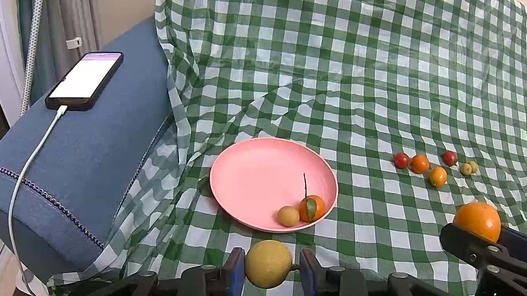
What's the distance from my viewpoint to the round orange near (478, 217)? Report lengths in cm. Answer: The round orange near (478, 217) sits about 16 cm away.
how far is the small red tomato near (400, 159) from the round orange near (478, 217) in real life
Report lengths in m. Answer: My estimate is 0.40 m.
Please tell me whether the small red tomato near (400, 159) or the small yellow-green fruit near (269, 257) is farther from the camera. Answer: Probably the small red tomato.
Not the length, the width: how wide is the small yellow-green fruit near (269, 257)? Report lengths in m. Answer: About 0.02 m across.
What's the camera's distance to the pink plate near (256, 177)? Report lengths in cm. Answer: Around 47 cm.
